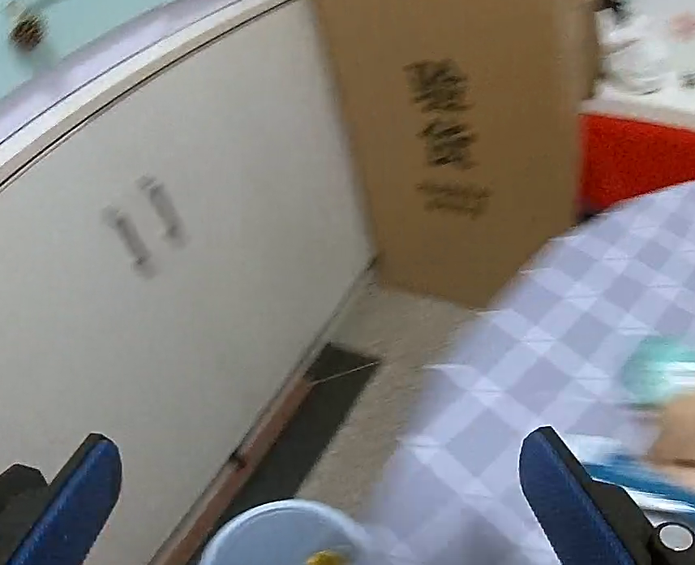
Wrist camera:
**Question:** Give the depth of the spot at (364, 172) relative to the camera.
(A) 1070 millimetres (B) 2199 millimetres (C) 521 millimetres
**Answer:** A

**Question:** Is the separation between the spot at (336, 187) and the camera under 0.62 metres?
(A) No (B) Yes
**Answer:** A

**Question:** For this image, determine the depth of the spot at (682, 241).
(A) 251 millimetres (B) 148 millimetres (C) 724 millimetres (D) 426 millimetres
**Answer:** A

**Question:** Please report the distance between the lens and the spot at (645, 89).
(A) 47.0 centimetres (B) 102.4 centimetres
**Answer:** B

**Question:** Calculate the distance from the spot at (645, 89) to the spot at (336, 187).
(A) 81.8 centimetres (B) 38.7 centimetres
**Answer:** A

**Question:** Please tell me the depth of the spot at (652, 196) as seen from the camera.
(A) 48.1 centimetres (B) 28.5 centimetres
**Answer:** B

